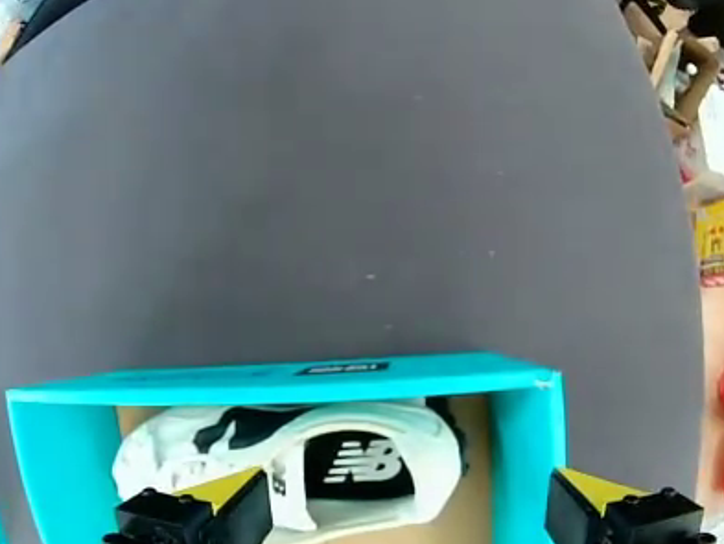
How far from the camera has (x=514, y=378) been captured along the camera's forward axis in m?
0.16

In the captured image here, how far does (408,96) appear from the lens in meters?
0.34

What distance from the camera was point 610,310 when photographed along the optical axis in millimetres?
288

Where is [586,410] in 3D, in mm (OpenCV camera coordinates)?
(191, 115, 278)

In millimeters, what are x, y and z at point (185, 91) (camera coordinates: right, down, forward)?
(-199, -204, 368)

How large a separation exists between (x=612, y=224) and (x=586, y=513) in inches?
12.10

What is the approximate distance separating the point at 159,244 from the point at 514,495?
368 millimetres

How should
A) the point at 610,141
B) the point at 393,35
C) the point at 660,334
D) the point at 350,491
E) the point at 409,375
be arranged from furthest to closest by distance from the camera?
the point at 393,35 > the point at 610,141 > the point at 660,334 > the point at 350,491 > the point at 409,375

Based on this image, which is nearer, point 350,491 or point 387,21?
point 350,491

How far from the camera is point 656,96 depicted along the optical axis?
0.32 meters

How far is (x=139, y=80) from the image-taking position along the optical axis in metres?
0.38

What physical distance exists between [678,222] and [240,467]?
1.427ft

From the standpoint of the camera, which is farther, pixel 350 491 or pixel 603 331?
pixel 603 331

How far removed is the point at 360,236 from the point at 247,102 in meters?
0.19

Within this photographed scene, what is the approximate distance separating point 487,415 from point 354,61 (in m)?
0.35

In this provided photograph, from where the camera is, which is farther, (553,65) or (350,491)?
(553,65)

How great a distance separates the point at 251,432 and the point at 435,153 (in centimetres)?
26.2

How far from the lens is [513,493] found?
8.44 inches

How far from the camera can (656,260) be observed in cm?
29.0

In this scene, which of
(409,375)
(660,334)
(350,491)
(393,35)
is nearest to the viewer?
(409,375)

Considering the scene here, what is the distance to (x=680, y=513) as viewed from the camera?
4.8 cm

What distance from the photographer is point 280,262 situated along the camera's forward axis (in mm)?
324

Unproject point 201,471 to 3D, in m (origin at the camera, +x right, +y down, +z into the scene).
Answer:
(-0.111, 0.127, 0.220)
